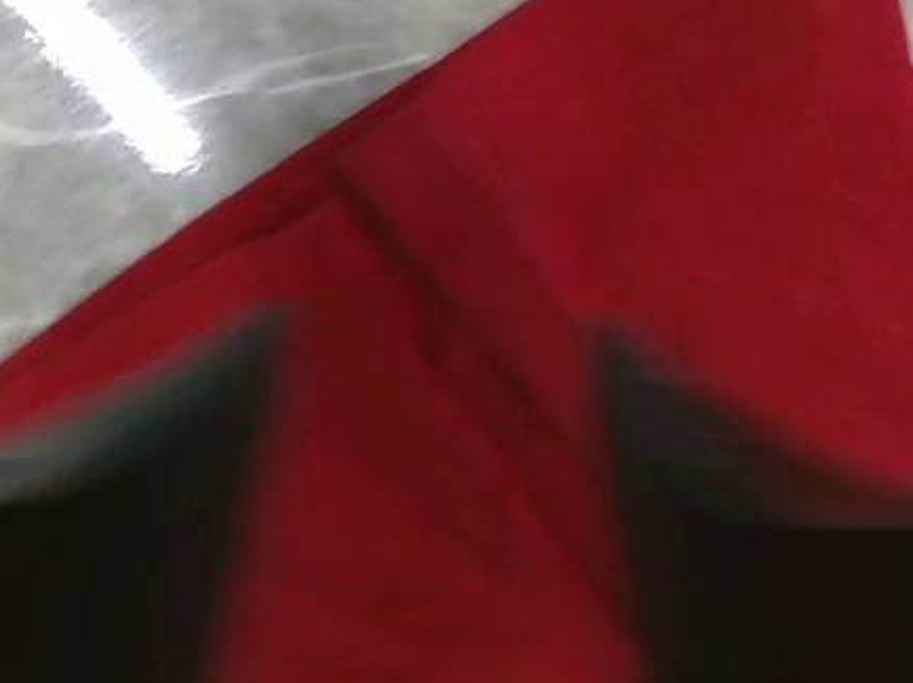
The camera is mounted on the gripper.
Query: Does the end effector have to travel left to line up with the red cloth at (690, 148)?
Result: No
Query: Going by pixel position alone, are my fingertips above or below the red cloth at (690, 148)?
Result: Below
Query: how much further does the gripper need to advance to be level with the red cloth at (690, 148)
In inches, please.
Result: 2.1 inches
